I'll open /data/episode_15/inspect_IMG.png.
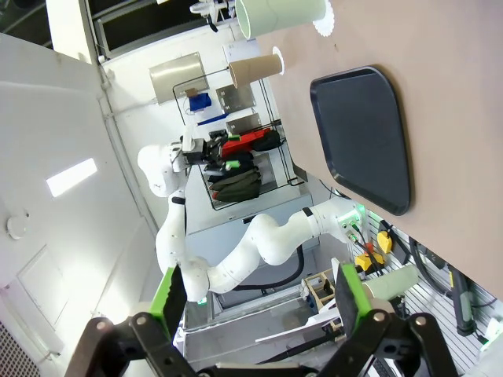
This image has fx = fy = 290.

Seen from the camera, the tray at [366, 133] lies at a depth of 1.8 ft.
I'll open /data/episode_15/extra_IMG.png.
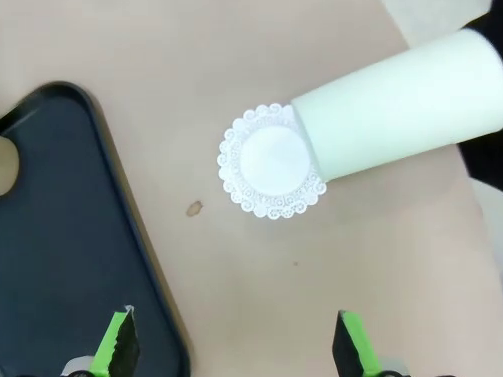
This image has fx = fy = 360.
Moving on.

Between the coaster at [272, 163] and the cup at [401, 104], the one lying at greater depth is the coaster.
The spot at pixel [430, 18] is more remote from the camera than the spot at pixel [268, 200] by 2.6 ft.
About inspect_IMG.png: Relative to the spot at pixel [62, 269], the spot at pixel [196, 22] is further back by 5.1 ft.
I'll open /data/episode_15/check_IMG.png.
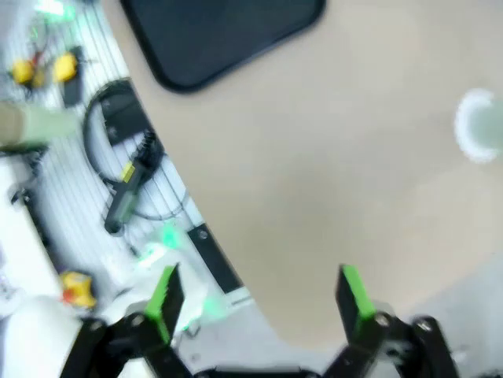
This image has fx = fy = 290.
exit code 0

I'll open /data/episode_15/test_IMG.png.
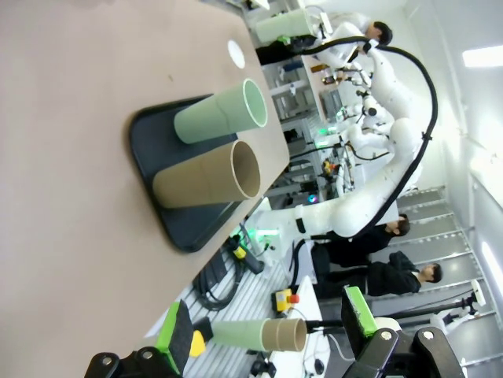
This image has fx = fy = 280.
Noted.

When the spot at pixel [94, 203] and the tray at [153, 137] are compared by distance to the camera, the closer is the spot at pixel [94, 203].
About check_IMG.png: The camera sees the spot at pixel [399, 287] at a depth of 1.1 ft.
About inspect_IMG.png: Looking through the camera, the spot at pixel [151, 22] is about 12.7 ft away.
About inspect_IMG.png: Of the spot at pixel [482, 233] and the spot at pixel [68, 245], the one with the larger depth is the spot at pixel [68, 245].
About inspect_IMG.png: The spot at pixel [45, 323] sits 5.9 ft from the camera.
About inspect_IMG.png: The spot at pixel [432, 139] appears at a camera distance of 1.2 ft.
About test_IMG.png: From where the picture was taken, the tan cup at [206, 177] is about 1.2 ft away.
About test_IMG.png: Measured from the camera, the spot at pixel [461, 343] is 7.6 ft away.
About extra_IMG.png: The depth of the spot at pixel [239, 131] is 1.0 ft.
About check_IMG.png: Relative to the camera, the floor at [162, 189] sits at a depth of 1.8 ft.
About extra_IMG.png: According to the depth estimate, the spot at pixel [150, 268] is 1.0 ft from the camera.
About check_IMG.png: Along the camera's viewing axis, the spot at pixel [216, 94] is 1.2 ft out.
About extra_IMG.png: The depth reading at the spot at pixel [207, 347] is 1.0 ft.
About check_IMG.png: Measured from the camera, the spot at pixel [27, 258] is 2.1 ft away.
